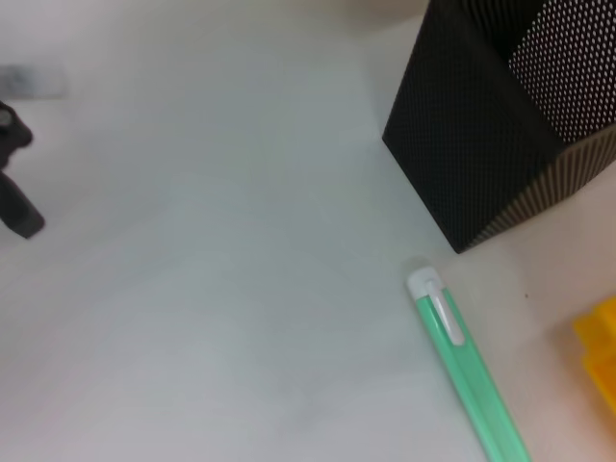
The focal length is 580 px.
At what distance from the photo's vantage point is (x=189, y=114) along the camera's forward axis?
29.3 cm

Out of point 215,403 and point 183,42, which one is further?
point 183,42

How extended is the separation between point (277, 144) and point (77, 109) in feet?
0.329

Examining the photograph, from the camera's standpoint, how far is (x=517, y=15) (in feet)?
0.797

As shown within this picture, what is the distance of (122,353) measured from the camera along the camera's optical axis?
0.253 m

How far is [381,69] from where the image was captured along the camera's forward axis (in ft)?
1.006

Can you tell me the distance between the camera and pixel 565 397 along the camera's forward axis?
0.256 meters

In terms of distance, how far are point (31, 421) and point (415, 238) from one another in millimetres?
184

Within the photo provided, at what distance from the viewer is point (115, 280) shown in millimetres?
263

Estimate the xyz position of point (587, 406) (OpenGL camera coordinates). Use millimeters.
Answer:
(118, -76, -255)

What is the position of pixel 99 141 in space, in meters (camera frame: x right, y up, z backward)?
(-0.104, 0.044, -0.285)

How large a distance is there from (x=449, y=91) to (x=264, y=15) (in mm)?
141

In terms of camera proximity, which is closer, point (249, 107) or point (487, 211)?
point (487, 211)

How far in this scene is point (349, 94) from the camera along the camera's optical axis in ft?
0.987

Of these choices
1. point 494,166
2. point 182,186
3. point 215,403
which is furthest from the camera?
point 182,186

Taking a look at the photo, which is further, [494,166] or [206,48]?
[206,48]

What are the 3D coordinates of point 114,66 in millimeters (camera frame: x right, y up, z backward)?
(-102, 84, -299)

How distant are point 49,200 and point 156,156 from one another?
0.053m

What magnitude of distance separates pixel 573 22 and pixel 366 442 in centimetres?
19.3

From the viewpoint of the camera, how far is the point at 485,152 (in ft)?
0.695

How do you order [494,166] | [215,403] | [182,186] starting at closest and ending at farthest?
[494,166], [215,403], [182,186]

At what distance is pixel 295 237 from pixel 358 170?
0.153ft

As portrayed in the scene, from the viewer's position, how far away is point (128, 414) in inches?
9.64
